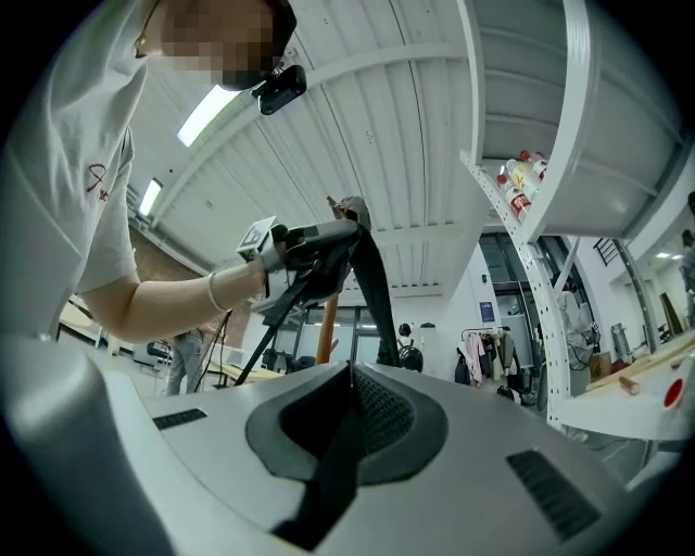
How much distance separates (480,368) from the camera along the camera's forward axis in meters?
2.197

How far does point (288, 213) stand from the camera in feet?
7.276

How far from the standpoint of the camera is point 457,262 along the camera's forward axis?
2407mm

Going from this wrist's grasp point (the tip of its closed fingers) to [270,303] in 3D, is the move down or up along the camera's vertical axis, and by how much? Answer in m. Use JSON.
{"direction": "up", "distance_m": 0.023}

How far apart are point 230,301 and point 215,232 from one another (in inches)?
142.78

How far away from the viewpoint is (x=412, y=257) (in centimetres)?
284.4

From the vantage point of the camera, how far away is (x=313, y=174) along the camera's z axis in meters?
1.681

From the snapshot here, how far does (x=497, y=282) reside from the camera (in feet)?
10.432

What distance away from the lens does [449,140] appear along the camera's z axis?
1.137 m

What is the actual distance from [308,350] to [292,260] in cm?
440.9

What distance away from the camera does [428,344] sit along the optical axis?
9.019 ft

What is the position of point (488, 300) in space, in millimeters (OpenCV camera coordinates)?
(3016, 444, 2947)

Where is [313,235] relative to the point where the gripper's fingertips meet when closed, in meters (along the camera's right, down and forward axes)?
(-0.045, -0.117, 0.121)

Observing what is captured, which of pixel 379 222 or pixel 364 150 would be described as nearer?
pixel 364 150

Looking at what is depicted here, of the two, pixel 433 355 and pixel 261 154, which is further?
pixel 433 355

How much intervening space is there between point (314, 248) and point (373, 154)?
174.5 centimetres

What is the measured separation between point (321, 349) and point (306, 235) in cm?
26.3

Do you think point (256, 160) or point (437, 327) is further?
point (437, 327)

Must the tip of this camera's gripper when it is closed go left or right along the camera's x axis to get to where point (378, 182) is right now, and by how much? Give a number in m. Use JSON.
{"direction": "right", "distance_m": 0.335}

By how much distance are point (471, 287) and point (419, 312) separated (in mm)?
1358

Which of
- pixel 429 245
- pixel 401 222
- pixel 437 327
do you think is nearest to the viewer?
pixel 401 222

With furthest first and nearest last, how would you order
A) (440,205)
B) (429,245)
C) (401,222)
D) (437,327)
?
(437,327), (429,245), (401,222), (440,205)

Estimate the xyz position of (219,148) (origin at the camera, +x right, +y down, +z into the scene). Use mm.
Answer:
(-1530, -1554, 1312)

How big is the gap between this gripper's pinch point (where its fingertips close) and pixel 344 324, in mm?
4323

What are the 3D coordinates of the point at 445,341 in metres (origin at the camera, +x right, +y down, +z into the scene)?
(1.934, 1.244, 2.923)

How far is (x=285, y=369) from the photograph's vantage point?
397.2cm

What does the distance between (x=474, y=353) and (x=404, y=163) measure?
3.174 m
